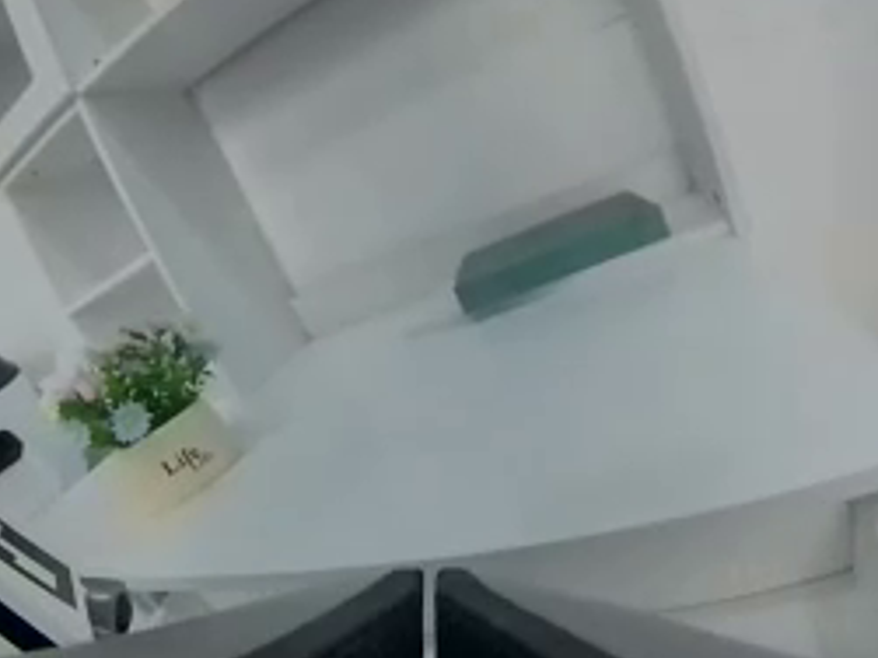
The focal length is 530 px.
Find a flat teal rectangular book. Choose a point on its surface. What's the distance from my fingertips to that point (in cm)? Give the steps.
Where the fingertips would meet: at (405, 572), depth ≈ 10.7 cm
Flat teal rectangular book: at (561, 257), depth ≈ 58.4 cm
Ahead = object depth - fingertip depth = 58.4 - 10.7 = 47.7 cm
Right of the fingertips ≈ 14.6 cm
Down from the fingertips ≈ -12.8 cm
Straight-line distance = √(ahead² + right² + down²) = √(47.7² + 14.6² + (-12.8)²) = 51.5 cm
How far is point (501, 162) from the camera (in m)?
0.77
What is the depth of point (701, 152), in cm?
54.1
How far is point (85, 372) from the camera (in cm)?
47.0
